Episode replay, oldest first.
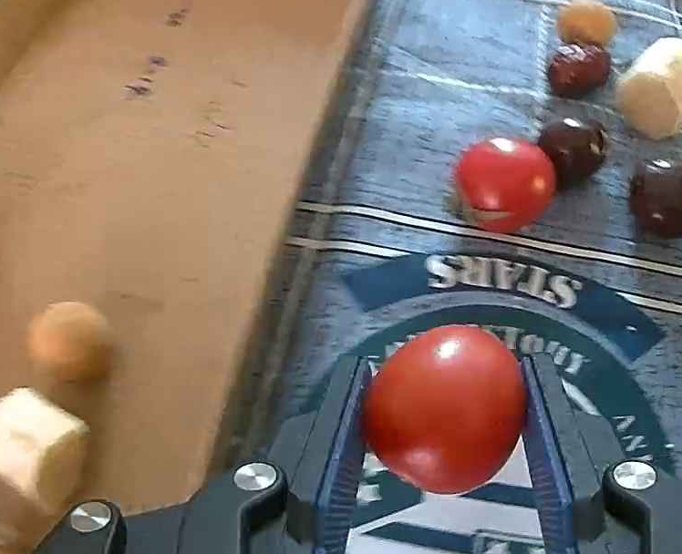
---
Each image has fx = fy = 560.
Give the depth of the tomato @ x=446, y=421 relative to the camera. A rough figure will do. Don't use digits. Ten centimetres
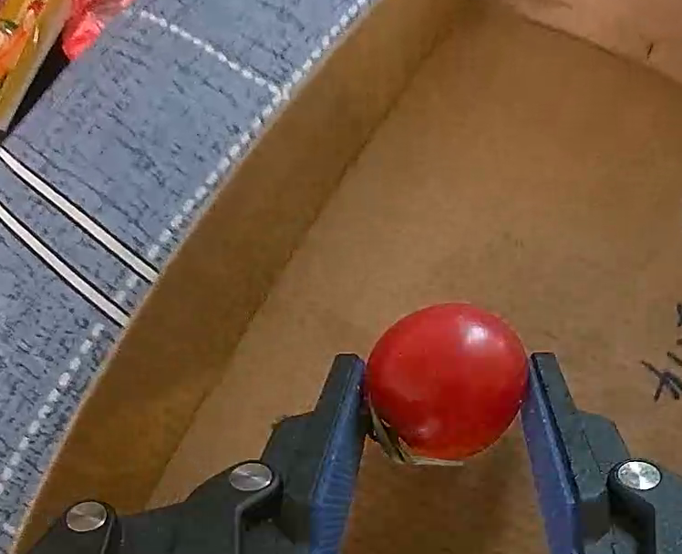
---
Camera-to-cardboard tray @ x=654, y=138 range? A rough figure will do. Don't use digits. Fifteen centimetres
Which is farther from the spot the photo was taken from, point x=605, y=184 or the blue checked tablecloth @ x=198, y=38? The blue checked tablecloth @ x=198, y=38
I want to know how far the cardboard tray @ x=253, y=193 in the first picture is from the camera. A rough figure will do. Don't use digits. Twenty centimetres
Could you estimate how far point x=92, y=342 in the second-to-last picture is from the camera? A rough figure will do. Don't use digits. Seventeen centimetres
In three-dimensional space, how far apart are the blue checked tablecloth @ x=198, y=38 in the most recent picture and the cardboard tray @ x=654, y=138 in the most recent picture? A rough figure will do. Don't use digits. Fifteen centimetres
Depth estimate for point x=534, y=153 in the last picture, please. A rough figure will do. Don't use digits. Fifteen centimetres
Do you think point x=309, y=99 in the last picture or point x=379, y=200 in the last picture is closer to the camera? Point x=309, y=99 in the last picture
